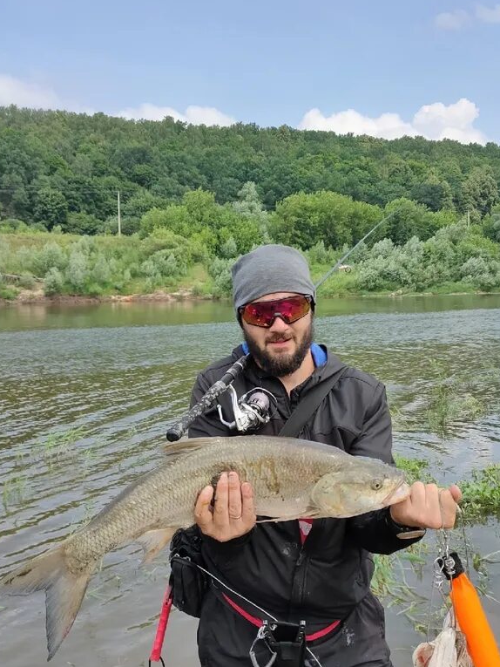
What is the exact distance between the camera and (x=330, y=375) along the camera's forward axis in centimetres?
312

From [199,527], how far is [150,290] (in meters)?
64.2

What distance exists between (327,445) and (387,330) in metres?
30.5

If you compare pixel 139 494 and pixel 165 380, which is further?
pixel 165 380

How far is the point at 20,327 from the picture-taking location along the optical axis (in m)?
37.3

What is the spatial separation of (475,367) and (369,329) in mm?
13225

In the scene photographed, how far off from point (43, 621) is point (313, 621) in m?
4.29

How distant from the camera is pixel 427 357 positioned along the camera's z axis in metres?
22.8

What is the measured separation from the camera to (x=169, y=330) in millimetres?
35688

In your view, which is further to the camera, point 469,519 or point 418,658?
point 469,519

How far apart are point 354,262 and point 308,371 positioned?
68.5 m

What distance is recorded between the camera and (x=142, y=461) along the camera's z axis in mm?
11355

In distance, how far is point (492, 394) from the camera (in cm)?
1576

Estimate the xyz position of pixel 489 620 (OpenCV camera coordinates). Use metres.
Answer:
(2.14, 2.56, 5.47)

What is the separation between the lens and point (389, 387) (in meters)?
17.6

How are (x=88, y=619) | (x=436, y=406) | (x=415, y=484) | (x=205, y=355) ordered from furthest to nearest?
1. (x=205, y=355)
2. (x=436, y=406)
3. (x=88, y=619)
4. (x=415, y=484)

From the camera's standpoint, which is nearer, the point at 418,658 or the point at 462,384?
the point at 418,658

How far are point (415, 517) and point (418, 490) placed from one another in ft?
0.40

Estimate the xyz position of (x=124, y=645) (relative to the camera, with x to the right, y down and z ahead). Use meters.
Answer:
(-1.12, 2.80, 5.63)

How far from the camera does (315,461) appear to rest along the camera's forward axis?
9.46 feet

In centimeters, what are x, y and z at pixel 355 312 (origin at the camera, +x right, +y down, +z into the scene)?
(765, -150, 4473)

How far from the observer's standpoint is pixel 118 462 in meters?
11.4

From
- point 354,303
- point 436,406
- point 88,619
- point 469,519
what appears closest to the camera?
point 88,619
